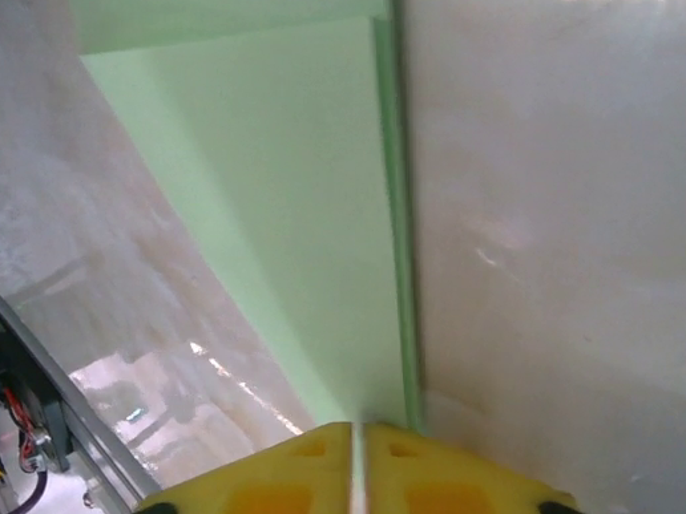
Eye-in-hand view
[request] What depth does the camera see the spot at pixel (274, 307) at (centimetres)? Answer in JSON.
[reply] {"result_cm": 10.7}
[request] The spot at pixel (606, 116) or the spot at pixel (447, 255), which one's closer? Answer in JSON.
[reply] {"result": "spot at pixel (606, 116)"}
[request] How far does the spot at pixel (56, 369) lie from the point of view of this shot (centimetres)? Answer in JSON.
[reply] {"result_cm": 28.9}
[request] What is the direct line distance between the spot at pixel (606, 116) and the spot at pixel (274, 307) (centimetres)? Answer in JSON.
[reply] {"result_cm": 7.3}
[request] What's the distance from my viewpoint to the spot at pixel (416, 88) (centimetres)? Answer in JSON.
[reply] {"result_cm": 6.6}
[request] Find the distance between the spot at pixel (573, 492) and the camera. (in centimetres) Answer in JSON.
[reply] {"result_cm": 7.0}
